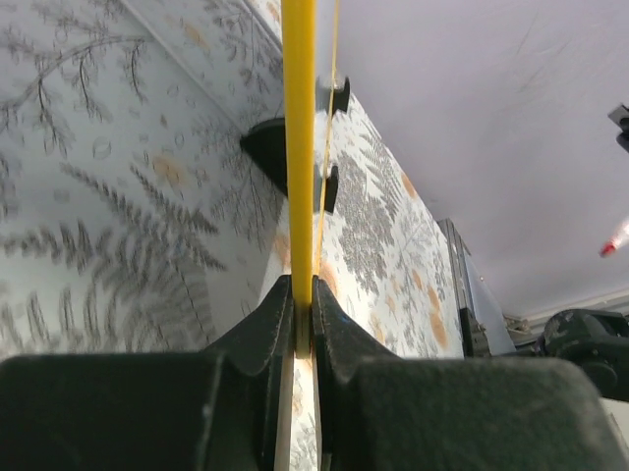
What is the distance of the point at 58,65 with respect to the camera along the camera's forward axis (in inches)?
5.90

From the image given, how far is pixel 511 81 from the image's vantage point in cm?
49.3

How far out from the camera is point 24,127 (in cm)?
12.9

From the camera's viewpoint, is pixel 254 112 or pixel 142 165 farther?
pixel 254 112

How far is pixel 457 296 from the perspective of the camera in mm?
514

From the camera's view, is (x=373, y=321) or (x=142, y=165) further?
(x=373, y=321)

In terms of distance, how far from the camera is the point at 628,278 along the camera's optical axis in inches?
25.82

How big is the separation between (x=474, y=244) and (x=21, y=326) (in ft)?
2.22

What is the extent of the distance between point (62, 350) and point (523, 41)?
1.829ft

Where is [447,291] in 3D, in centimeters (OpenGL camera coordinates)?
(17.7, -6.7, -48.4)

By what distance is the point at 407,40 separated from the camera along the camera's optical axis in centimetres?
48.1

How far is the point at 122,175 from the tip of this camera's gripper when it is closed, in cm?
8.5

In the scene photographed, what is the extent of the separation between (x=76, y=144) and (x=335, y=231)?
18.6 centimetres

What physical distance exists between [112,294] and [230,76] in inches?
7.08

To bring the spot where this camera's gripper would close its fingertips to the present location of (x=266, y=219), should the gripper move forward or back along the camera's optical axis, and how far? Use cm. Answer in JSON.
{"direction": "forward", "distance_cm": 7.4}

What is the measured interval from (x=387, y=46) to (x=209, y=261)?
43.0cm

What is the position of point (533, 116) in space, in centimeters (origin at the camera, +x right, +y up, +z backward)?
(30.6, 16.6, -51.5)

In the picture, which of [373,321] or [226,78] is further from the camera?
[373,321]

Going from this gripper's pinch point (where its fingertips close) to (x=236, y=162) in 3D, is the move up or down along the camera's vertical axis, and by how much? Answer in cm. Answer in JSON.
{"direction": "up", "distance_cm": 6.2}

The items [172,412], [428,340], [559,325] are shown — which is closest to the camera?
[172,412]

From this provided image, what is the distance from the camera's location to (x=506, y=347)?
2.111 ft

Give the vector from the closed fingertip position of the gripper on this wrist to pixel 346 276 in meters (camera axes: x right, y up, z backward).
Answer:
(0.030, -0.009, -0.126)

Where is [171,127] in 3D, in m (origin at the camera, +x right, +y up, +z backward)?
(-0.067, 0.055, -0.189)

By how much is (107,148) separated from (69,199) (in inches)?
1.22

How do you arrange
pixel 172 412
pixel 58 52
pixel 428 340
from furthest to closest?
pixel 428 340
pixel 58 52
pixel 172 412

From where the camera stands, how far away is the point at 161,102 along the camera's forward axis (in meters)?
0.19

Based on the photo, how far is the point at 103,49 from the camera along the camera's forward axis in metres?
0.17
